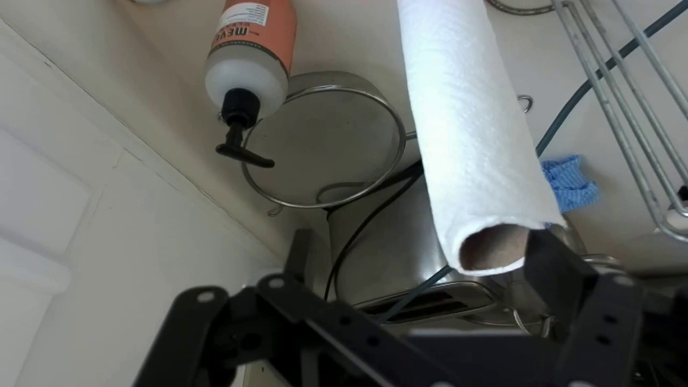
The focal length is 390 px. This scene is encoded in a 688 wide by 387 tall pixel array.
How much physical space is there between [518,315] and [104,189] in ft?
1.947

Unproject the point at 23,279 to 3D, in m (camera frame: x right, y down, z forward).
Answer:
(-0.220, 0.057, 0.269)

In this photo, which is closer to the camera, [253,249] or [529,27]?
[529,27]

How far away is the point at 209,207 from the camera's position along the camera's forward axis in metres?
0.486

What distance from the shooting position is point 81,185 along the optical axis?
329mm

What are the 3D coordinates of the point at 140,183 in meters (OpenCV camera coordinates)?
(-0.205, -0.013, 0.391)

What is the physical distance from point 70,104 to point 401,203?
376 mm

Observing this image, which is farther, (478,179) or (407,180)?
(407,180)

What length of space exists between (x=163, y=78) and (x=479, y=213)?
36.8cm

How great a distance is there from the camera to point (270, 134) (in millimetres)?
476

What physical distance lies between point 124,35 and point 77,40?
0.051 metres

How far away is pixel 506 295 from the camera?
0.609 m

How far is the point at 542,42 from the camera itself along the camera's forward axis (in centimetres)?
39.9

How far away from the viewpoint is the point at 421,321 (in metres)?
0.601

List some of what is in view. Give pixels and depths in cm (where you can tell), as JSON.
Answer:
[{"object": "metal toaster", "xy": [386, 235], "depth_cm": 52.7}, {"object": "roll", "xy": [478, 134], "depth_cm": 17.9}, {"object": "blue cloth", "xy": [571, 183], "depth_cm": 53.1}, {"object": "orange-labelled soap bottle", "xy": [252, 48], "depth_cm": 28.9}, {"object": "round mesh sieve", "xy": [398, 136]}]

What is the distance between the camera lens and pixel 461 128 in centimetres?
18.3

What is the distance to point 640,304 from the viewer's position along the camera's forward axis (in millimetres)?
103

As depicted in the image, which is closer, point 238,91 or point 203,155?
point 238,91
